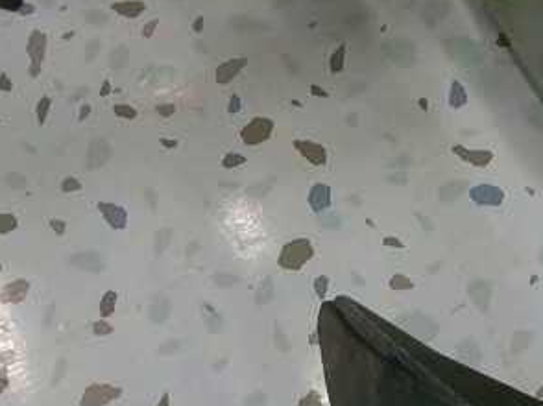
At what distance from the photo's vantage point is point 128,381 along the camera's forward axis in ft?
1.14

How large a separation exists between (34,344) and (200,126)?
5.71 inches

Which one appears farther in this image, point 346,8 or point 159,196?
point 346,8

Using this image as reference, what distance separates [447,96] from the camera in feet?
1.31

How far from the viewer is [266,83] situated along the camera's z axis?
40.5 centimetres

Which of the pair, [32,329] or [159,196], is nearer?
[32,329]

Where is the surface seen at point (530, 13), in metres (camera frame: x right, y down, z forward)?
(0.118, -0.087, 0.360)

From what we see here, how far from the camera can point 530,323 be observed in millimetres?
358

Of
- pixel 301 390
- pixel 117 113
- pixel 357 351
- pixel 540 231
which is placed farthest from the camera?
pixel 117 113

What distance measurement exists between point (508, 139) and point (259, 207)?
0.13 m

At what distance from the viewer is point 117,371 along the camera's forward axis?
0.35 m

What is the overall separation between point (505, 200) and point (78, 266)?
0.22m

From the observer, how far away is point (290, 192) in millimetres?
382

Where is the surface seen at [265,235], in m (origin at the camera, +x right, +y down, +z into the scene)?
(-0.004, 0.017, 0.374)

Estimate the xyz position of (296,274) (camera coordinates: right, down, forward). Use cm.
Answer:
(1.1, 3.5, 36.6)

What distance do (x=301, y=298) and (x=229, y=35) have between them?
15.6cm

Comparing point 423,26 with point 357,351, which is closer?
point 357,351

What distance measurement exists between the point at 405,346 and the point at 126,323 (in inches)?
10.26

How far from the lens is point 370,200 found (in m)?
0.38

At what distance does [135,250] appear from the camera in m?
0.37

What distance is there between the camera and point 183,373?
348 mm

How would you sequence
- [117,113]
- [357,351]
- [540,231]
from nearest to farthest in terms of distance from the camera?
[357,351] → [540,231] → [117,113]
